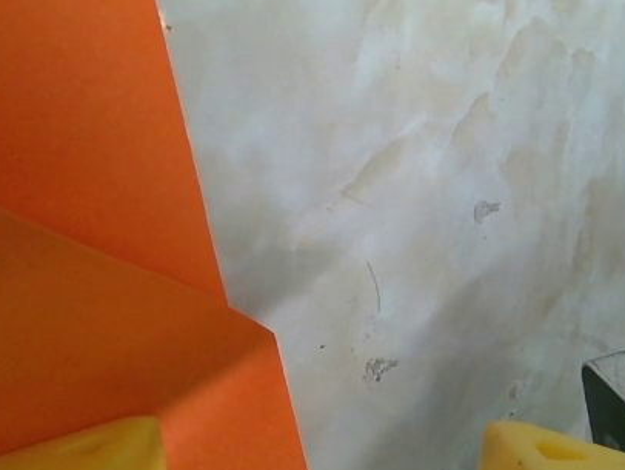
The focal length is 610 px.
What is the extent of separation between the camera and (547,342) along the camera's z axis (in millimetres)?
211

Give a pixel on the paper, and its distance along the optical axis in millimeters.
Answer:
[20,299], 74 millimeters

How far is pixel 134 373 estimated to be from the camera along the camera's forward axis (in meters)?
0.084

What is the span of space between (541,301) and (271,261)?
0.125 metres

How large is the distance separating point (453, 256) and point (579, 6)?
0.093 m

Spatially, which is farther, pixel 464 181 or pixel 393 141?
pixel 464 181

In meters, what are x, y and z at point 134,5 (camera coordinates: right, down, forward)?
(-0.024, -0.030, 0.080)

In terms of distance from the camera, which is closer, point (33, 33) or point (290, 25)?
point (33, 33)

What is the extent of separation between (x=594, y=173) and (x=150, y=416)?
187 mm

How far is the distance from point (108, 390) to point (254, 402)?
26 mm

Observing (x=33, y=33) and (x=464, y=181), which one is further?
(x=464, y=181)

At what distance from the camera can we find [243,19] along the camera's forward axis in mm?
96

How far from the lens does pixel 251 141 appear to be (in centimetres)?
10.2

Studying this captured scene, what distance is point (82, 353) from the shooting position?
7.9 cm

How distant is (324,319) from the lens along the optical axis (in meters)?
0.124

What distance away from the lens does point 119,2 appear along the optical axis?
0.078m

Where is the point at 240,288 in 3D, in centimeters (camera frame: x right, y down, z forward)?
(-1.2, 0.9, 10.6)

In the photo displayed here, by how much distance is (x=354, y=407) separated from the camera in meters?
0.137
